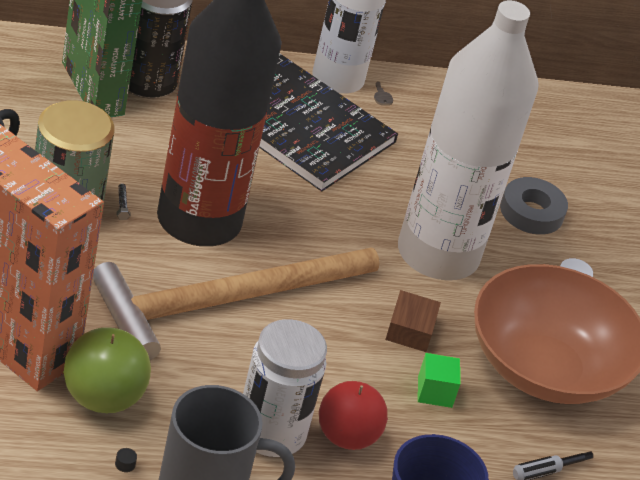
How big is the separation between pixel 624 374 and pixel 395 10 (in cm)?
65.2

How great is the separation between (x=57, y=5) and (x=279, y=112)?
1.210 ft

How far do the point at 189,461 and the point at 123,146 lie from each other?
19.66 inches

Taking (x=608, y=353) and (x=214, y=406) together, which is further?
(x=608, y=353)

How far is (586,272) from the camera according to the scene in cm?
203.6

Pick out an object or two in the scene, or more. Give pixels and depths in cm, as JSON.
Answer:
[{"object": "hammer", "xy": [218, 290], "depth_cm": 191.6}, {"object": "bowl", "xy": [558, 333], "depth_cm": 198.8}]

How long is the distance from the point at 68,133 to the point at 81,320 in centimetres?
20.9

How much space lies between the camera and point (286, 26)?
2.40 m

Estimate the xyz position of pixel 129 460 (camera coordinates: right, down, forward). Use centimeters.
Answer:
(-16.8, 19.5, 175.7)

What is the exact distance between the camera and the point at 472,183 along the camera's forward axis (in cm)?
193.2

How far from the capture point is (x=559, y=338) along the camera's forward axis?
198.4cm

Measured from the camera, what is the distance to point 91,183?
193.8cm

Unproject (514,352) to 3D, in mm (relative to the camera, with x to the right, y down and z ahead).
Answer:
(192, 111, 1958)

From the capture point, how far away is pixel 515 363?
6.388 ft

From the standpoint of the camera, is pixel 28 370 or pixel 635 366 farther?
pixel 635 366

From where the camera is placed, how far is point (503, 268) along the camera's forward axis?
6.729 feet

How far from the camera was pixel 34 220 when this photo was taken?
1690 millimetres

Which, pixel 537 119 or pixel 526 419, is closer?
pixel 526 419
